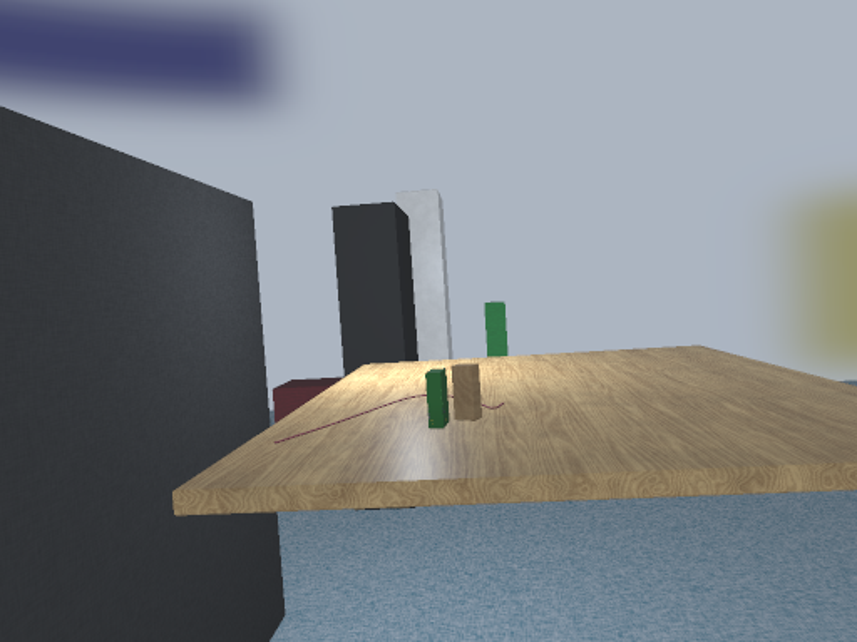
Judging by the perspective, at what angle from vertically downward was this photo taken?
87°
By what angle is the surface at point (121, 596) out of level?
90°
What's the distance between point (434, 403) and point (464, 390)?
0.068 m
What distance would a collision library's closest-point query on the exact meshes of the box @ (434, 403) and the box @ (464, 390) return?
0.013 m
